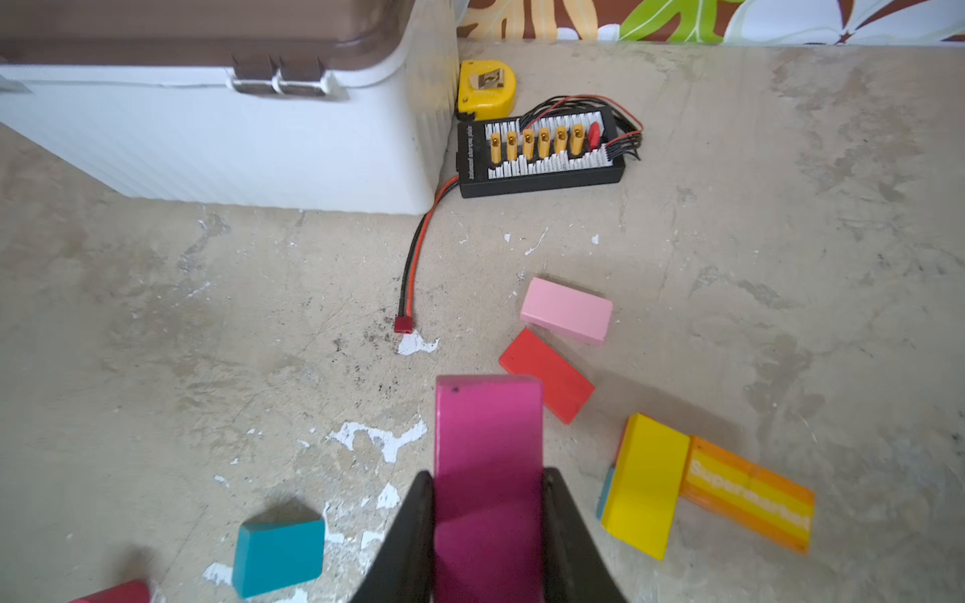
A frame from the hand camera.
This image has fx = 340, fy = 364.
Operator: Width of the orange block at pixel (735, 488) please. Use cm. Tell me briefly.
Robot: Around 2.9 centimetres across.
